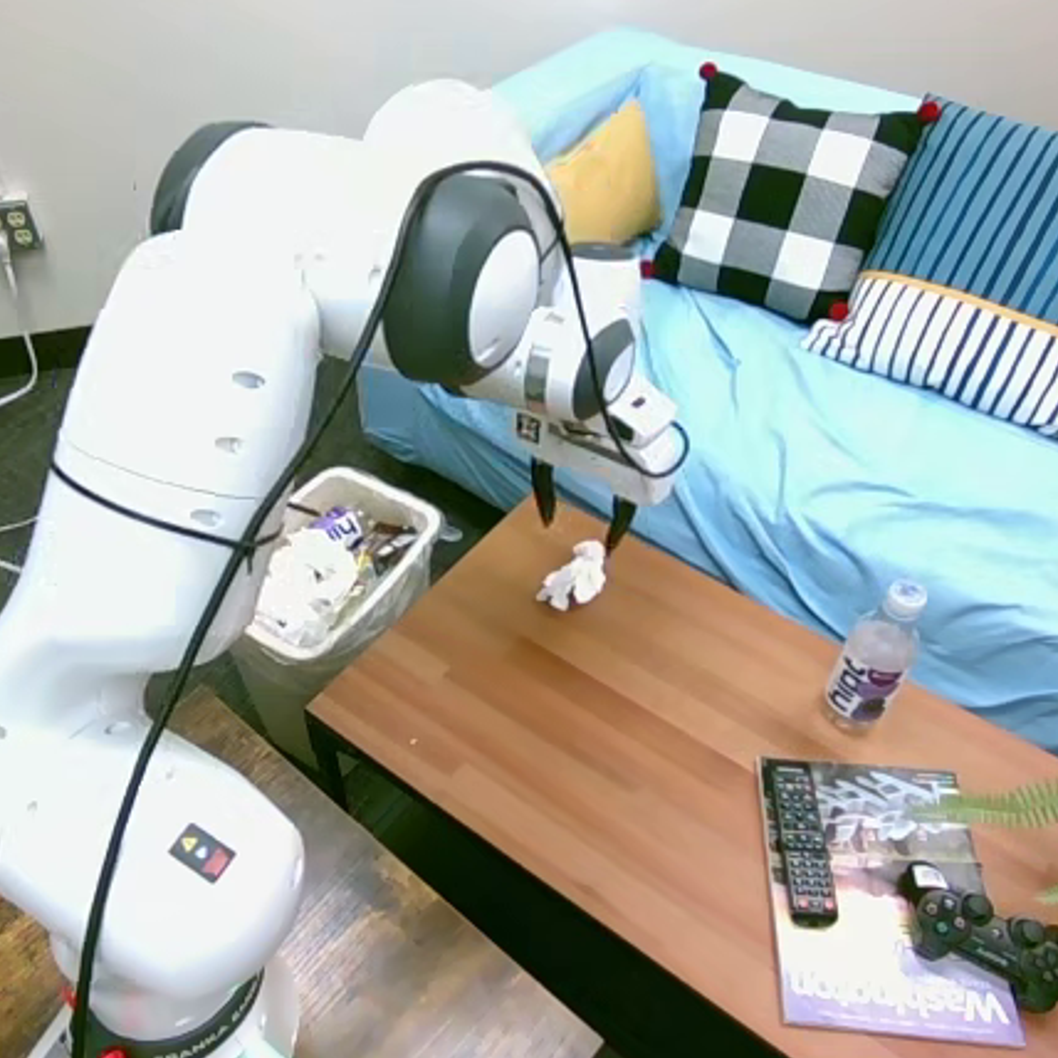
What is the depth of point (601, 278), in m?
0.856
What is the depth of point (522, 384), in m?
0.852
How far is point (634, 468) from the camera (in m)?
0.977
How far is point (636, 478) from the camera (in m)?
0.982
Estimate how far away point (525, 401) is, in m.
0.868
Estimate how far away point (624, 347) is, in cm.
84.3
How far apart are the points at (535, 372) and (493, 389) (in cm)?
4.9
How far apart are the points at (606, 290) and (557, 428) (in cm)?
20.2
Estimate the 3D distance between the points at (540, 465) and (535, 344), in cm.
26.4
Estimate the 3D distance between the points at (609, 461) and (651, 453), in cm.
5.9
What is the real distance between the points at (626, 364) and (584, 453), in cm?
16.1
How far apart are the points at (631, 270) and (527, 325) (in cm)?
11.4
